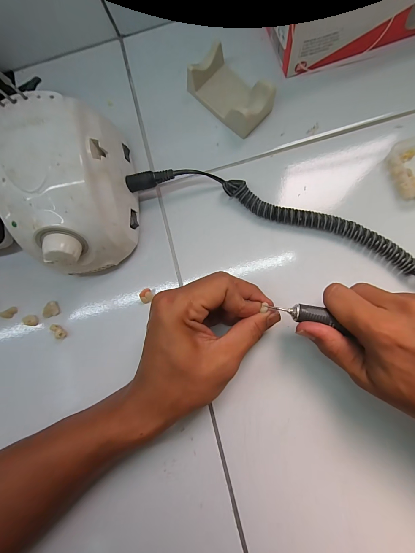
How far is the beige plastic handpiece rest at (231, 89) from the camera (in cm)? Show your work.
Edges: (188, 65), (258, 125)
True size ≈ 9.6 cm
Size in pixels = √((258 - 188)² + (125 - 65)²) = 92 px
Focal length ≈ 260 px
Depth = focal length · true size / size in pixels = 260 · 9.6 / 92 = 27.1 cm
